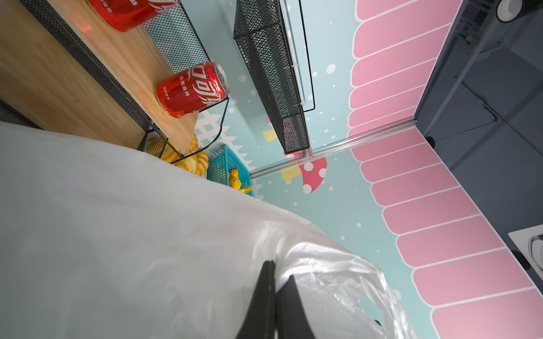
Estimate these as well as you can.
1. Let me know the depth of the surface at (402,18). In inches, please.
21.0 inches
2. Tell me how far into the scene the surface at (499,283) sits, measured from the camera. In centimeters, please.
58.0 centimeters
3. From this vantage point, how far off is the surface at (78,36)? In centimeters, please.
22.8 centimeters
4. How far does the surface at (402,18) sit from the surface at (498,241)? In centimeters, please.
73.3 centimeters
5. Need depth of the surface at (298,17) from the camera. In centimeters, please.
47.7 centimeters
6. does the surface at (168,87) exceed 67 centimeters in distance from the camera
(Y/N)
N
